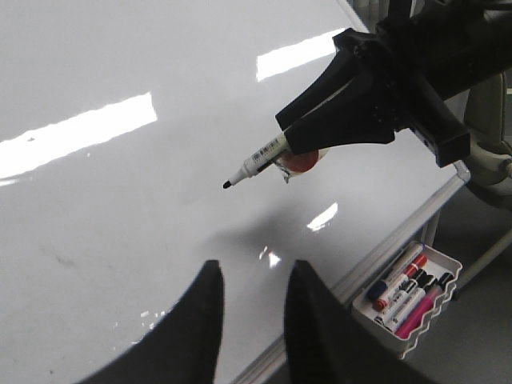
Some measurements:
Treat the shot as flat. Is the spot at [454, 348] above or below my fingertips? Below.
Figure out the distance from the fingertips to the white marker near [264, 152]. 0.176 metres.
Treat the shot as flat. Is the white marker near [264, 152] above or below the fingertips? Above.
